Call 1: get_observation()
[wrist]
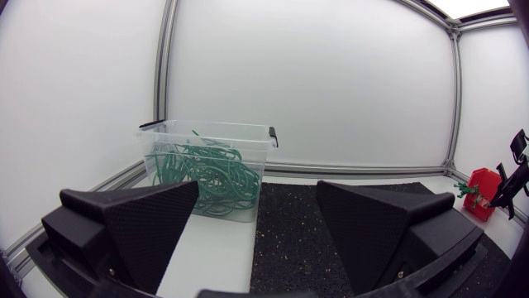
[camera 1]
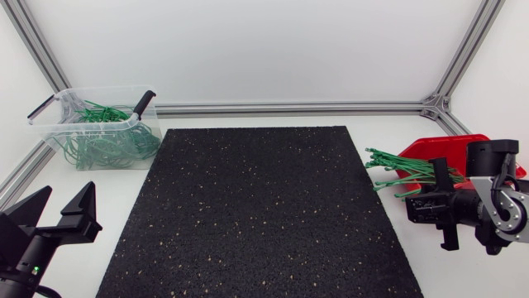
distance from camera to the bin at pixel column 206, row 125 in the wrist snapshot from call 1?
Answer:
~0.475 metres
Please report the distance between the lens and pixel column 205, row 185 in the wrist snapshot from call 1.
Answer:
~0.333 metres
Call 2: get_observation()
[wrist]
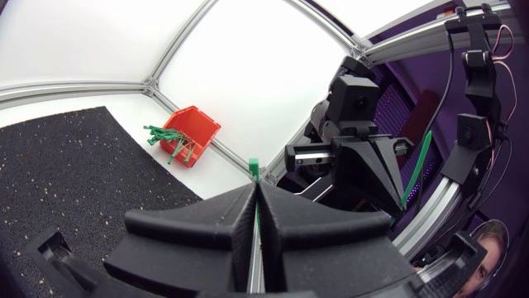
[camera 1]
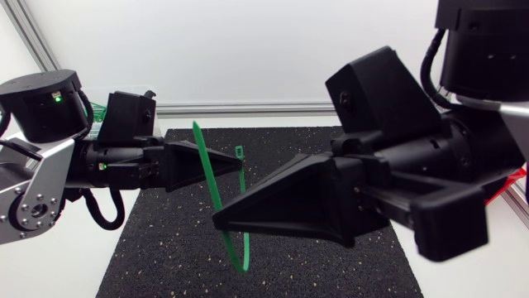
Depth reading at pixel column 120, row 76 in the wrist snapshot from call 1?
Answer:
~0.389 metres
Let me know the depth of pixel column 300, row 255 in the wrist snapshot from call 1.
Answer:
~0.250 metres
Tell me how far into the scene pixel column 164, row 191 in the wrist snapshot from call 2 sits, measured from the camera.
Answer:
~0.391 metres
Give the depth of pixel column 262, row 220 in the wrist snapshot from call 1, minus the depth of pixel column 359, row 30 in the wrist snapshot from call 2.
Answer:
-0.252 metres
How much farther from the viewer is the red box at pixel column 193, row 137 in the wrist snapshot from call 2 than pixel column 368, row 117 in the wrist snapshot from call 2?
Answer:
~0.522 metres
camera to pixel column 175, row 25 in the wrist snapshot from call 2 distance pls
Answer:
~0.668 metres
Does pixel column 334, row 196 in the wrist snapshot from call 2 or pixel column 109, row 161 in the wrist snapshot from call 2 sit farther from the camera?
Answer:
pixel column 334, row 196 in the wrist snapshot from call 2
